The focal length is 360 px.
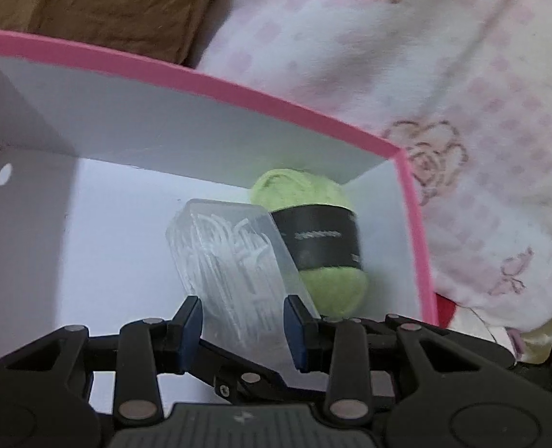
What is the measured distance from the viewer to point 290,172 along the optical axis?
0.801 feet

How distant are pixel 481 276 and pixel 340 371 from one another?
0.355m

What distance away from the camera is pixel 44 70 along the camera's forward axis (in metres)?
0.141

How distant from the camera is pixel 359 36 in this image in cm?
19.6

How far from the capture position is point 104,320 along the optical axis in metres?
0.201

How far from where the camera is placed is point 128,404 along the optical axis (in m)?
0.060

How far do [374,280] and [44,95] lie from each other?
0.246 m

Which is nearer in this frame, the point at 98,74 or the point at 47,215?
the point at 98,74

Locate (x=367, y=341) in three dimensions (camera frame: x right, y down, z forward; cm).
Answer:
(2.5, 3.1, 9.1)

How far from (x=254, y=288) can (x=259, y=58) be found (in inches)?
5.65

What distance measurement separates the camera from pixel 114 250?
219 millimetres

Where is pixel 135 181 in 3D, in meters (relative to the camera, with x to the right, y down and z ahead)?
(-0.099, -0.030, 0.242)

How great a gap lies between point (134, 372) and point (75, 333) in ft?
0.086

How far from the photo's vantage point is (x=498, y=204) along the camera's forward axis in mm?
310

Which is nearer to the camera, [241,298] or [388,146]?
[241,298]

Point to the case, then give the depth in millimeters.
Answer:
(232,261), 169 millimeters

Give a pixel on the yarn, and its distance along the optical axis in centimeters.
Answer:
(310, 237), 22.6 centimeters

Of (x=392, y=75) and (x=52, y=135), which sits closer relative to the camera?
(x=52, y=135)

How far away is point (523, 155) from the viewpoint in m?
0.271
